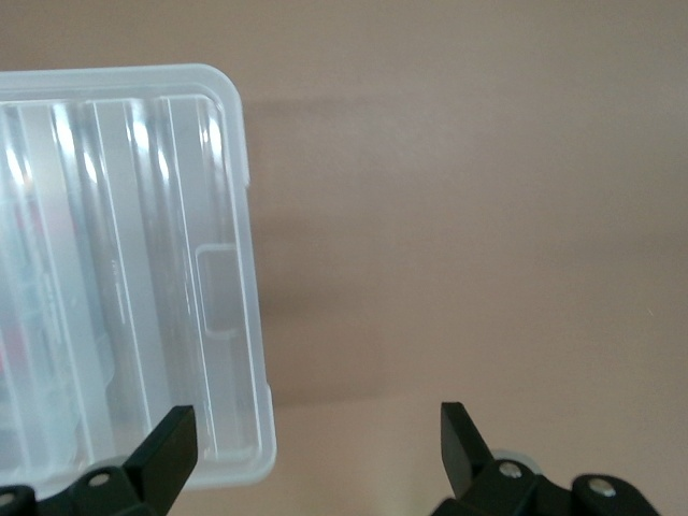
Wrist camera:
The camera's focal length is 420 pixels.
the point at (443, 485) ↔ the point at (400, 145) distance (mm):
518
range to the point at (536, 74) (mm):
532
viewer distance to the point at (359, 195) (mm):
549
